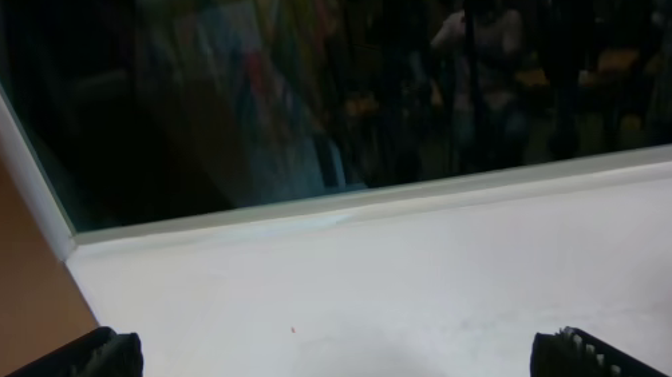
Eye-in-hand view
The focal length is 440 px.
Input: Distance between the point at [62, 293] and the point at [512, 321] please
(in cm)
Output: 72.6 cm.
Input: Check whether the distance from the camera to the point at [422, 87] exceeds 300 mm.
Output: Yes.
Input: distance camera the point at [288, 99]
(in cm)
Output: 62.4 cm.
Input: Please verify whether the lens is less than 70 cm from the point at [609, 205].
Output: Yes.
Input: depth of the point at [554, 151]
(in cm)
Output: 60.9 cm.
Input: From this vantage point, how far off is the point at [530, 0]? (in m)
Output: 0.542 m.
